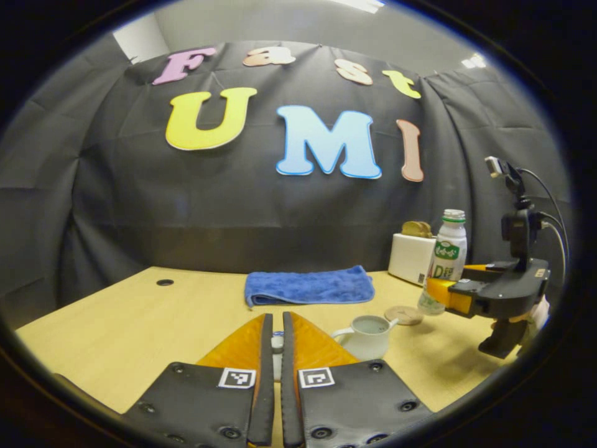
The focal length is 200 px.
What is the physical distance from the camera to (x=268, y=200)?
2.138 ft

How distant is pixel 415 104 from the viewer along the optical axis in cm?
73.1

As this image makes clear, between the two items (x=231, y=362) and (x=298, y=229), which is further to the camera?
(x=298, y=229)

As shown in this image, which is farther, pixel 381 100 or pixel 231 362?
pixel 381 100

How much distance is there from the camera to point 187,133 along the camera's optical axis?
555mm

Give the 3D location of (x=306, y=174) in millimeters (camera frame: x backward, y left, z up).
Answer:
(-664, -30, 190)

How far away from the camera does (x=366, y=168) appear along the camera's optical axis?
27.13 inches

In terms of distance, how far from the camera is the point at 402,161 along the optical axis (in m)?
0.724

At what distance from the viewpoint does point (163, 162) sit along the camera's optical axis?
55.5cm

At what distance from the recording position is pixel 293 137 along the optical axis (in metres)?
0.652

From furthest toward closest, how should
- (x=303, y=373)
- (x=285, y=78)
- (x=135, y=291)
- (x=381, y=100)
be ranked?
1. (x=381, y=100)
2. (x=285, y=78)
3. (x=135, y=291)
4. (x=303, y=373)

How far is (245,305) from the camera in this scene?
0.435 m

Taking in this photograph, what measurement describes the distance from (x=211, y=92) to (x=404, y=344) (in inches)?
41.39

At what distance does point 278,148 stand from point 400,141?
0.529m

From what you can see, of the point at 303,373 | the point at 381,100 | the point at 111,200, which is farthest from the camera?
the point at 381,100

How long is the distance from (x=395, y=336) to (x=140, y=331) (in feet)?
1.569

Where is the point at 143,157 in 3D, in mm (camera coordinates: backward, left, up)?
(-524, 549, 283)

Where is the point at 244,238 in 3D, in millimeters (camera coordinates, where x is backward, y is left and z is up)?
(-649, 180, -53)

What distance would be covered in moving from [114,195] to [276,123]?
27.08 inches

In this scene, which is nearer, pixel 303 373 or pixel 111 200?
pixel 303 373

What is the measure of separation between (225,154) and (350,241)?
556 mm

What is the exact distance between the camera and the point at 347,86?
0.680 meters

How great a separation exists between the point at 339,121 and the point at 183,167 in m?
0.606
